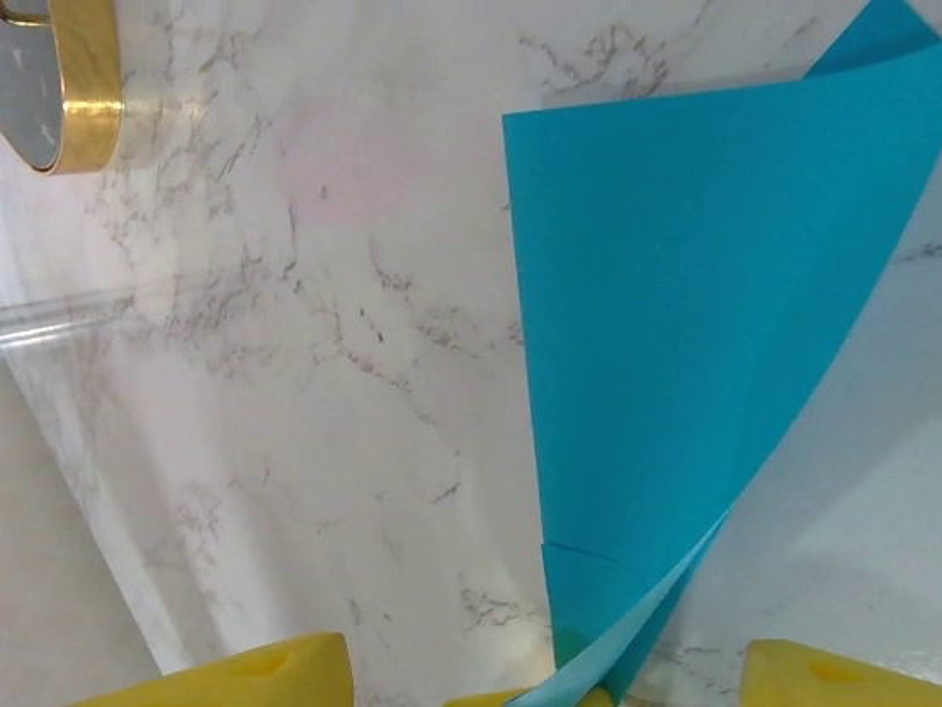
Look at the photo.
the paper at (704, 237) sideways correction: Right: 0.027 metres.
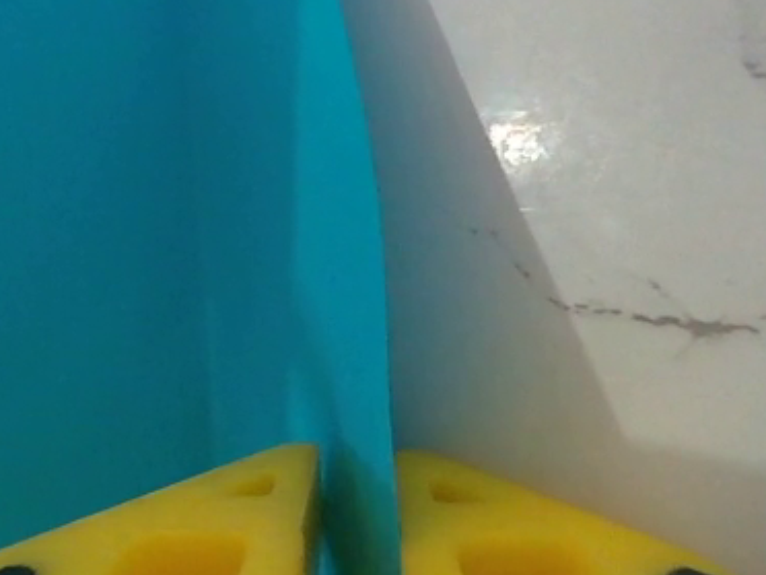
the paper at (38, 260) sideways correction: Left: 0.038 metres.
